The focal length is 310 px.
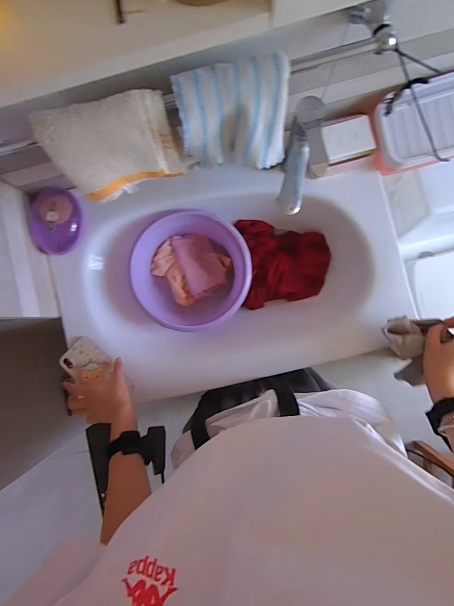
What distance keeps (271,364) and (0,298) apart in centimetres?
54.6

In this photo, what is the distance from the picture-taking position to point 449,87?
1.778 feet

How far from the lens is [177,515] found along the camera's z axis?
0.259m

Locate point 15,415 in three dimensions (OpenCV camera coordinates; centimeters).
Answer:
(-57.7, 30.5, 83.1)

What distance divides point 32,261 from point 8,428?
0.509 metres

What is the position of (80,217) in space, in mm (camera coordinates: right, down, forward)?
(-297, -173, 621)

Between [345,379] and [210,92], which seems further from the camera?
[345,379]

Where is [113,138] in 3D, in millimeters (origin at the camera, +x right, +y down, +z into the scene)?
(-147, -212, 395)

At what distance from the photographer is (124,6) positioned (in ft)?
0.765

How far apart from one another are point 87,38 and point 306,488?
402 millimetres

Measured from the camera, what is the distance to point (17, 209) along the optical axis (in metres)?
0.581

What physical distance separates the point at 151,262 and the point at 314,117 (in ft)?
1.435

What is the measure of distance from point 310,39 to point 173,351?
2.026ft

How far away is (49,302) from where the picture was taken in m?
0.608

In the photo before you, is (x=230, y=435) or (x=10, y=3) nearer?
(x=10, y=3)

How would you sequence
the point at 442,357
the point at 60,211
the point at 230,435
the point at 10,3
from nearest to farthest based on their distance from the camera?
1. the point at 10,3
2. the point at 230,435
3. the point at 442,357
4. the point at 60,211

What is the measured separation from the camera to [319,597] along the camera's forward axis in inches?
6.80

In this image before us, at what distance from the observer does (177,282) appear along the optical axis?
0.698 metres

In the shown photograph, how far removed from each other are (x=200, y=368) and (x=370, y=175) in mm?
547

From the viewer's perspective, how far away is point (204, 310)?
723mm

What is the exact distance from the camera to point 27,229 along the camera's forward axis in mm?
593

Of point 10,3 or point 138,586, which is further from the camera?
point 10,3

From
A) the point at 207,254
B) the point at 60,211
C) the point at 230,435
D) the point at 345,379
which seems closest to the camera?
the point at 230,435
